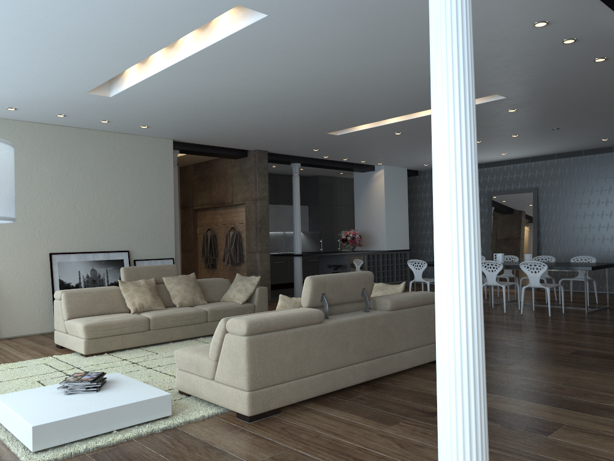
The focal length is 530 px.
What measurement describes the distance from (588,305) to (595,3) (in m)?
6.29

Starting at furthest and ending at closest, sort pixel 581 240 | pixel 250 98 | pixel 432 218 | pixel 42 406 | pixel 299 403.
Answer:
pixel 432 218 → pixel 581 240 → pixel 250 98 → pixel 299 403 → pixel 42 406

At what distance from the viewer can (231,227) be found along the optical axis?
10914mm

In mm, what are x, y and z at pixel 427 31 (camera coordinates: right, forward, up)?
(1036, 4560, 1705)

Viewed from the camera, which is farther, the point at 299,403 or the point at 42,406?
the point at 299,403

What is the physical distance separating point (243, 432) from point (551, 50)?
4.43 meters

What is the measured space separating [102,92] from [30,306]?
10.7 feet

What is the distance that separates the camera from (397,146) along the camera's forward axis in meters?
10.3

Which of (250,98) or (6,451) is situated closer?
(6,451)

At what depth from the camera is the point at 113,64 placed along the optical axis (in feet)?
17.1

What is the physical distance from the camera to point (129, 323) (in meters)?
6.10

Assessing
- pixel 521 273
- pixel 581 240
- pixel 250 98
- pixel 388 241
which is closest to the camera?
pixel 250 98

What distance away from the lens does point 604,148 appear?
1095 cm

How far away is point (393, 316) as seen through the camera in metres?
4.69

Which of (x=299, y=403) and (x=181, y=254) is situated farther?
(x=181, y=254)

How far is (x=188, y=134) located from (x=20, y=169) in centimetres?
252

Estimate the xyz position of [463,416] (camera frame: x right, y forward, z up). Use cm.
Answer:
(57, 194, -68)

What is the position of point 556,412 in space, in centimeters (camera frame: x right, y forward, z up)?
(174, 370, -126)

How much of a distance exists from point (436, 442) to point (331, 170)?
10718 mm

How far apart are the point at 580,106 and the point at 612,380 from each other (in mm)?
4367

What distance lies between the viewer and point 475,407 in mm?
1938

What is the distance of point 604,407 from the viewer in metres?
3.76

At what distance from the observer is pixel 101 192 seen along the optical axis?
26.7 feet
